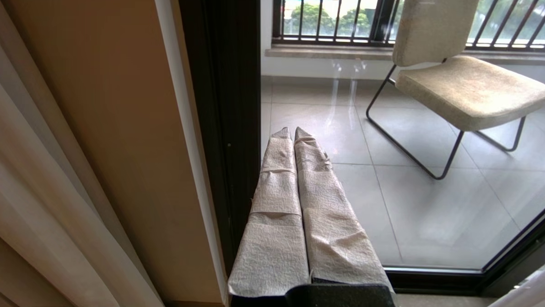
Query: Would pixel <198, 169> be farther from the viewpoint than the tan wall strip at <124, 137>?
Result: Yep.
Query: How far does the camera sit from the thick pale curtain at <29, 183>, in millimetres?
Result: It's about 427 millimetres away.
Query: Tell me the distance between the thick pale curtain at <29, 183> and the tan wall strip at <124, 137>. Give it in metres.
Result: Just about 0.148 metres.
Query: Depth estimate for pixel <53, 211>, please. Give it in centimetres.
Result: Its depth is about 47.0 centimetres.
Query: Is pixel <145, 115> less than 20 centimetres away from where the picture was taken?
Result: Nope.
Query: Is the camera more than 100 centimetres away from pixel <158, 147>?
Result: Nope.
